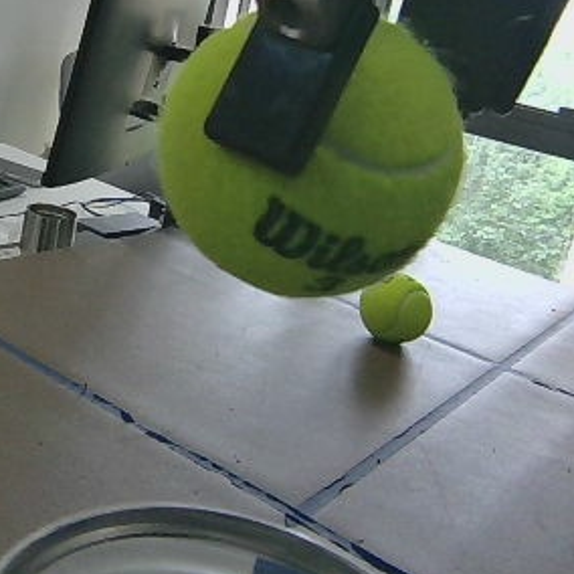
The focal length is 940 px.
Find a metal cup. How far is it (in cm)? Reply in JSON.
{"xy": [49, 225], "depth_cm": 100.2}
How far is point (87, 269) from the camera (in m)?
0.92
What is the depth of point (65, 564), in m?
0.48
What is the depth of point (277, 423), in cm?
67.8
